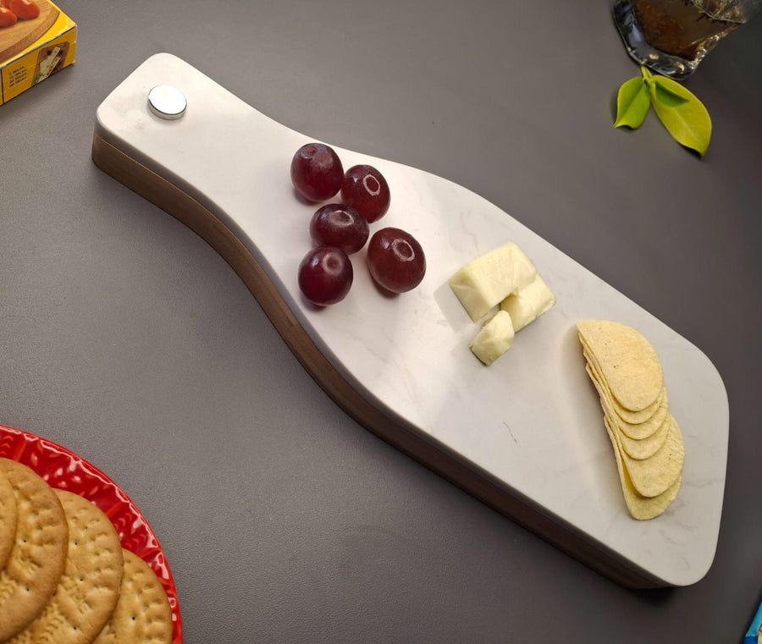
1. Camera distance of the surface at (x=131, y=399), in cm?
45.7 cm
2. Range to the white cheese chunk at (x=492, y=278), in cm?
49.1 cm
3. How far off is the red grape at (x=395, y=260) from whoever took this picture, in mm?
469 mm
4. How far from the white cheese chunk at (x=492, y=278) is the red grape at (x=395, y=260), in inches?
1.9 in
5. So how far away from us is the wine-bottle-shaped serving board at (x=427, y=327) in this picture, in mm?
488 mm
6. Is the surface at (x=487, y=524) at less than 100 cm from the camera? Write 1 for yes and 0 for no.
1
